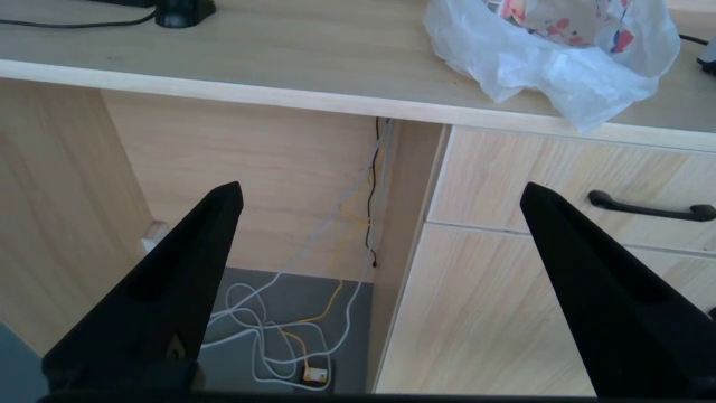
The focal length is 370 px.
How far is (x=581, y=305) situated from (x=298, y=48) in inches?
16.38

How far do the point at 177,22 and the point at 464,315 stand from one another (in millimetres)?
570

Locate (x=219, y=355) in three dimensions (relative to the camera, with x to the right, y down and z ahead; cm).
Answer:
(-43.3, 43.7, 111.8)

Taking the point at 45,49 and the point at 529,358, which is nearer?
the point at 45,49

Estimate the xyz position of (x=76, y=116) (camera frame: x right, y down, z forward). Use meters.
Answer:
(-0.654, -0.214, 0.835)

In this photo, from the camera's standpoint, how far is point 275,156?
986 mm

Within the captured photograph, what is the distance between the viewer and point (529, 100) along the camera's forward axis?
36.0 centimetres

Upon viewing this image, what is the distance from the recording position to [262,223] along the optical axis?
1.158 metres

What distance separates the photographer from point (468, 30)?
0.366 metres

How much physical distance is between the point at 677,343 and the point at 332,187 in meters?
0.983

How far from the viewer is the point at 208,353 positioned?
1.122 meters

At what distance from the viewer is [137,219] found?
1.096 m

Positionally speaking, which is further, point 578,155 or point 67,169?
point 67,169

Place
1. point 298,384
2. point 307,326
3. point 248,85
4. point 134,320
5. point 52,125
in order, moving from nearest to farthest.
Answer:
point 134,320
point 248,85
point 52,125
point 298,384
point 307,326

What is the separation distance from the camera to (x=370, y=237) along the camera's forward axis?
113.0 centimetres

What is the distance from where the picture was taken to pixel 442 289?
1.789 feet

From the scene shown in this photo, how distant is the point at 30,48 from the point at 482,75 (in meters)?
0.457

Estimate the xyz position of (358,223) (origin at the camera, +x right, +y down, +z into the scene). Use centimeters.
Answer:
(-1.3, 3.9, 112.7)

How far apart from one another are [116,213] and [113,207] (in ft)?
0.075

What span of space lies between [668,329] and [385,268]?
0.753 meters

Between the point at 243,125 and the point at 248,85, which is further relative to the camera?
the point at 243,125

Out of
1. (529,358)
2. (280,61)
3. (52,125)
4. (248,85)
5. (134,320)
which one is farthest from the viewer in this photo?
(52,125)

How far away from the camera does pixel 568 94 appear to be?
323 millimetres
